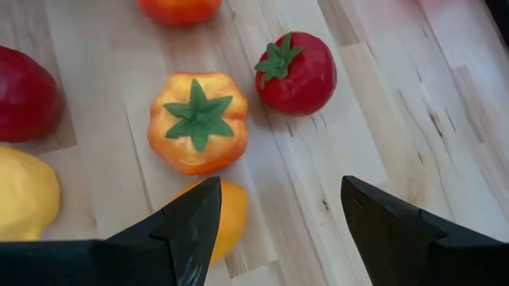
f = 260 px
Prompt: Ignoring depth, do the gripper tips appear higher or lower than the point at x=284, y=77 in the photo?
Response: Lower.

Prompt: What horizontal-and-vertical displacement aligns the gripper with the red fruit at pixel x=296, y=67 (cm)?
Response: Right 1.7 centimetres, then up 4.4 centimetres.

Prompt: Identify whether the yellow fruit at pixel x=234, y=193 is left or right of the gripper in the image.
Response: Left.

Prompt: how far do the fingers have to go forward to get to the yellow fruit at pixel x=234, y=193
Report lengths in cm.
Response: 7.6 centimetres.

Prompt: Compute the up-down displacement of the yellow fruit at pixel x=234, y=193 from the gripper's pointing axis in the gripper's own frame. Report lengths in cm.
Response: Down 4.6 centimetres.

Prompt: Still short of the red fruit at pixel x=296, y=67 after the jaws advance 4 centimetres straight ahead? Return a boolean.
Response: True

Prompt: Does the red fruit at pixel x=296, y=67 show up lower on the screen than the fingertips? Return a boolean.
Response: False.

